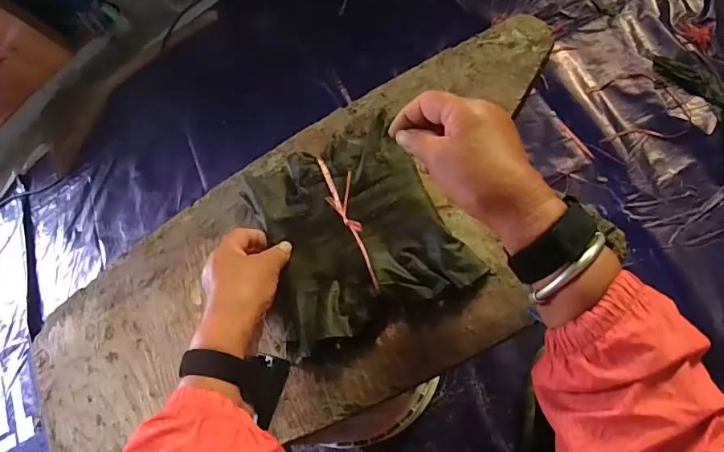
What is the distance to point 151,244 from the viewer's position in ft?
1.848

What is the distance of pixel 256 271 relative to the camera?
40.7 cm

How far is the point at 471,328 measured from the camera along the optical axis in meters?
0.410

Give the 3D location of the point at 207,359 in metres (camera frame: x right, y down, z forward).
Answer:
(-0.117, 0.100, 0.351)

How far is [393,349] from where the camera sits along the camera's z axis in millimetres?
426

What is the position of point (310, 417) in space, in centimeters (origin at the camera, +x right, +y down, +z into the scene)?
(-4.5, 17.5, 42.6)

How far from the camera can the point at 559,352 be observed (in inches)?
11.55

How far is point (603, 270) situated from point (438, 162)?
0.127m

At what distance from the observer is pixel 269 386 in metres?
0.398

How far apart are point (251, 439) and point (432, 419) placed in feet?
1.685

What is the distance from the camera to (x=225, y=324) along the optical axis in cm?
35.6

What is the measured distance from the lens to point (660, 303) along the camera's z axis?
10.97 inches

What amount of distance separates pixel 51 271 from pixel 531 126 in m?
1.290

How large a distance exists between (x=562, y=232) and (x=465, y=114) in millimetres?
98

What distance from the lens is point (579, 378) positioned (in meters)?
0.277

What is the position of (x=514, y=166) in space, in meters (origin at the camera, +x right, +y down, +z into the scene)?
(0.096, -0.039, 0.300)

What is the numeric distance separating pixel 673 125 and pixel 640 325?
74.5 cm
